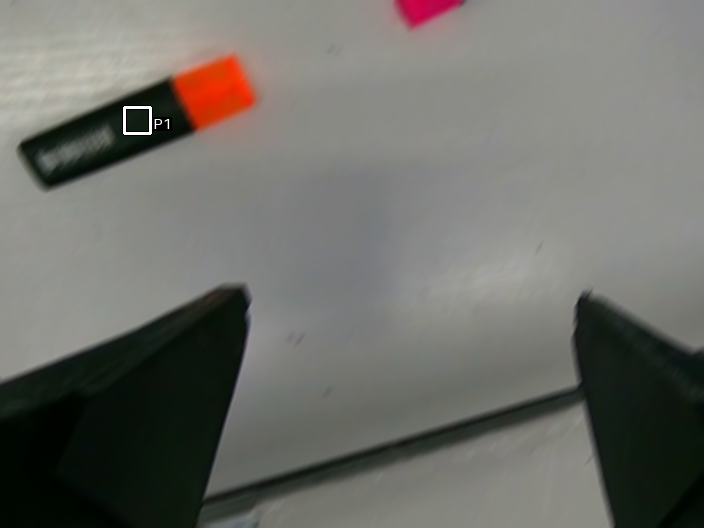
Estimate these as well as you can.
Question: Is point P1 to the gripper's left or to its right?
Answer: Point P1 is positioned to the gripper's left.

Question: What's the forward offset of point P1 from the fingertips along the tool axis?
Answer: Point P1 lies ahead of the gripper tips, along the gripper axis, by 13.5 centimetres.

